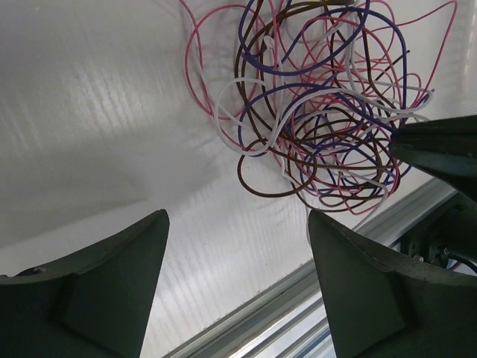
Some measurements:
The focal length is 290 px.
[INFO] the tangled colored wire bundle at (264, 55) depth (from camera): 17.3 cm.
